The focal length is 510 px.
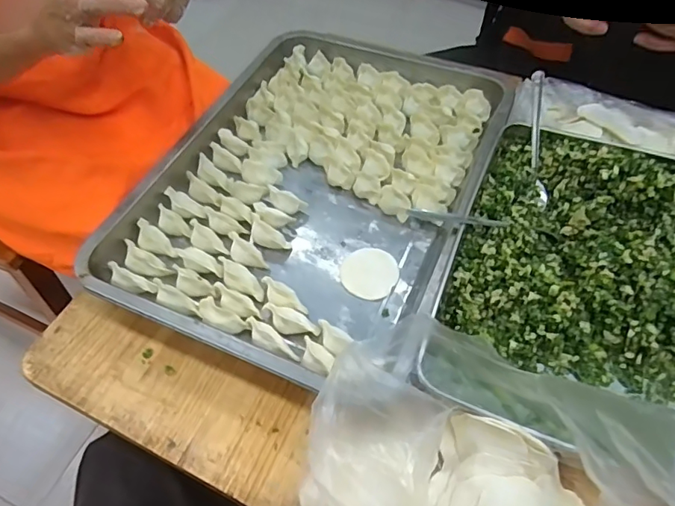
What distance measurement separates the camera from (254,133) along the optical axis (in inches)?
24.76

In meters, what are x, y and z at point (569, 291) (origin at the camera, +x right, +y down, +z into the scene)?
(0.207, 0.034, 0.475)

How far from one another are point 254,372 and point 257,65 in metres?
0.418

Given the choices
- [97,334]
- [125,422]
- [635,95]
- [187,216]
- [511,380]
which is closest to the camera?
[511,380]

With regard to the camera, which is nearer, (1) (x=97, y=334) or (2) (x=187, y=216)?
(1) (x=97, y=334)

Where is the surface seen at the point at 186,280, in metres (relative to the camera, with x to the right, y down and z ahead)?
(-0.147, 0.026, 0.492)

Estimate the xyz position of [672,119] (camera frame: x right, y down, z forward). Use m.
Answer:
(0.401, -0.161, 0.644)

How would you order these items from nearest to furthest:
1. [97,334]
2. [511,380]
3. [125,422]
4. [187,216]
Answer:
[511,380] < [125,422] < [97,334] < [187,216]

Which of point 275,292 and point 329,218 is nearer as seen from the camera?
point 275,292

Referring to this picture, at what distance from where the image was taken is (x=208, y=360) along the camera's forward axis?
0.473m

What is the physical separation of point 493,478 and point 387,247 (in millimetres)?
245

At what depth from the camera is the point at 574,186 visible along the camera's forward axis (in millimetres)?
565

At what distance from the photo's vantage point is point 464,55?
87.4cm

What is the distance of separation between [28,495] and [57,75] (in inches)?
27.48

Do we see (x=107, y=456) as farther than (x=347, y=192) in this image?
No

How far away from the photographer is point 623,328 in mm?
469

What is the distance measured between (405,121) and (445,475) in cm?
41.5

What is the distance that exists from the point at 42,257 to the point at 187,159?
223mm

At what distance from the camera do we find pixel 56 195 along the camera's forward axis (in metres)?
0.584

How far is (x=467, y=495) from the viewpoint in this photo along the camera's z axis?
0.384m

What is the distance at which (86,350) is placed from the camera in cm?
47.5

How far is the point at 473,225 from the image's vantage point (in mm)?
518

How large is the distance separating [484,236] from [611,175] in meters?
0.149
